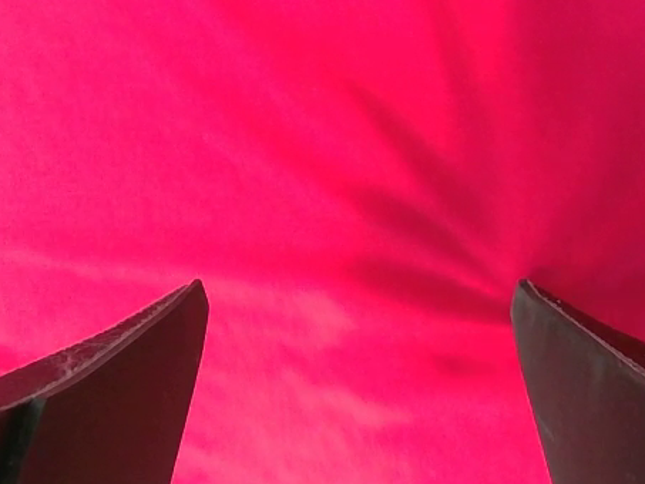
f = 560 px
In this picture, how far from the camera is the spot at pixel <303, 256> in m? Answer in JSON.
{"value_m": 0.18}
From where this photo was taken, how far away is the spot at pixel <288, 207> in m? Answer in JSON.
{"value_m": 0.18}
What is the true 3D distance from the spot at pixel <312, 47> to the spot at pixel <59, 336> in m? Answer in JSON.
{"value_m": 0.19}
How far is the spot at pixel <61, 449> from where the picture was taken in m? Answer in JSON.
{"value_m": 0.08}
